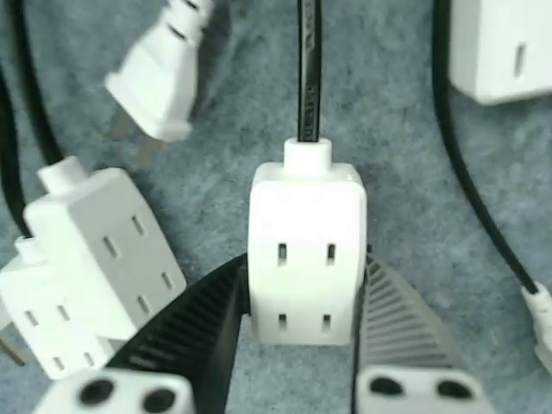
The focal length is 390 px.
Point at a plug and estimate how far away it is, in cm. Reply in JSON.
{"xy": [307, 207], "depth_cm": 9.7}
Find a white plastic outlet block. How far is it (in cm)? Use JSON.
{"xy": [95, 226], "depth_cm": 11.3}
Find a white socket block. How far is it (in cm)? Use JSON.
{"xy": [62, 341], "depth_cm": 13.9}
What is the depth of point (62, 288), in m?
0.13
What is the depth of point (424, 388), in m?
0.07
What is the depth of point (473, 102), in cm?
11.3
